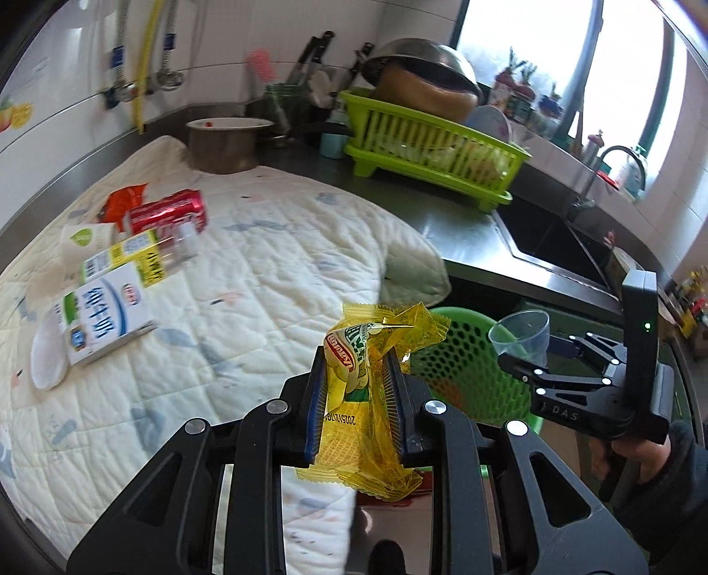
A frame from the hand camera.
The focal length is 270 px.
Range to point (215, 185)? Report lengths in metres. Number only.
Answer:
0.423
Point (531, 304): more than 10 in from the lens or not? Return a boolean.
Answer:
True
